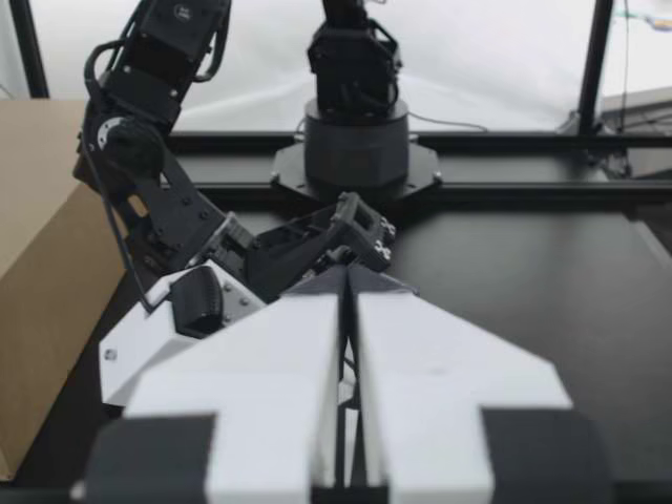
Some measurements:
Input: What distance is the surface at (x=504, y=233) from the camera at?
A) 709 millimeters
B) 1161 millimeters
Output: A
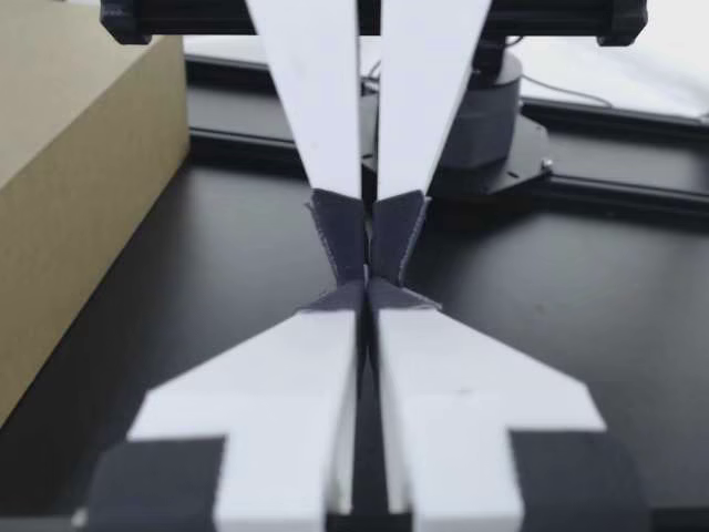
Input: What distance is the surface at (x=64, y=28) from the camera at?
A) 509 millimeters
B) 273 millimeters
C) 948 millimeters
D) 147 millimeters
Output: A
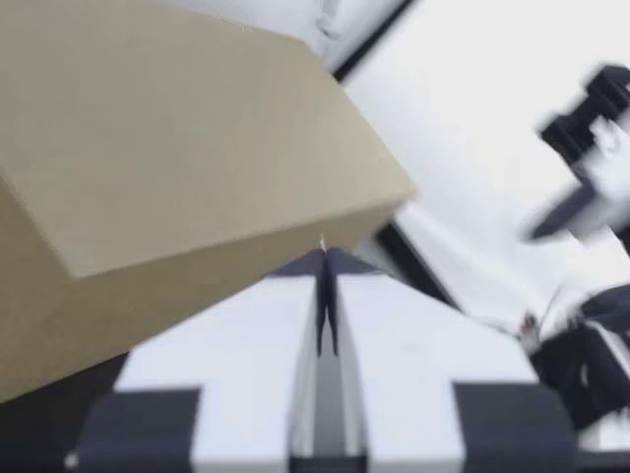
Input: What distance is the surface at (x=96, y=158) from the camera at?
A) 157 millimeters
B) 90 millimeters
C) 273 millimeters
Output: C
